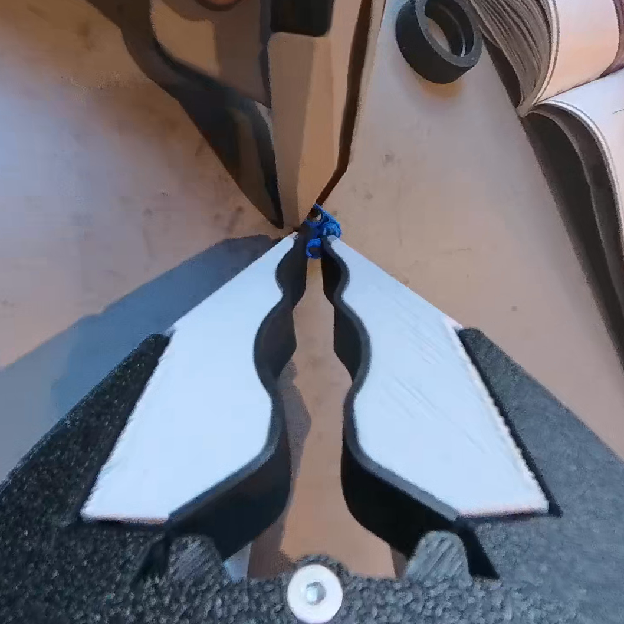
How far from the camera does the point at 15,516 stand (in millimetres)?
65

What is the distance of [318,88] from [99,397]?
0.09 metres

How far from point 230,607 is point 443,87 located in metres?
0.23

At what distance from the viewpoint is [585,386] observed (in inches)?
9.43

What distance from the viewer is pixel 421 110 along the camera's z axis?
214 mm

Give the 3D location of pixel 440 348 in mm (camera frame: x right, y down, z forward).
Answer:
(25, 7, 93)

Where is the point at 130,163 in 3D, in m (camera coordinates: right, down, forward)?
(-0.056, -0.047, 0.147)

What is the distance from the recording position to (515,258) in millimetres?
230

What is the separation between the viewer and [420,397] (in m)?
0.08

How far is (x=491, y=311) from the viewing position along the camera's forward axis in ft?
0.71

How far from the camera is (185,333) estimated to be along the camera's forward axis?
0.317ft

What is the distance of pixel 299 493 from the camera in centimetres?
15.8

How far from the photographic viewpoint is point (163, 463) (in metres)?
0.07

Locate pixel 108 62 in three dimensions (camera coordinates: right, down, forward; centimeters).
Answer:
(-6.4, -7.9, 14.8)
